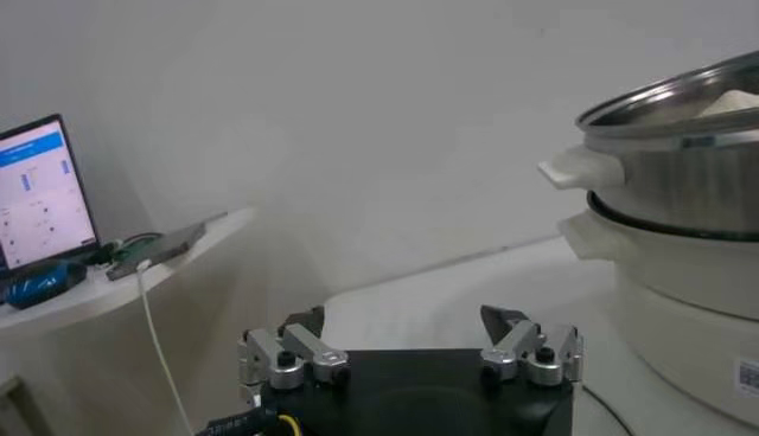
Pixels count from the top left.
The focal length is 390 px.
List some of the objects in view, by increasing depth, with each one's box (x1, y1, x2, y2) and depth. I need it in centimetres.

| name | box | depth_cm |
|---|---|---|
| white electric steamer pot | [538, 52, 759, 427] | 23.7 |
| blue computer mouse | [5, 261, 87, 309] | 41.1 |
| gray electronic device | [107, 223, 205, 281] | 43.3 |

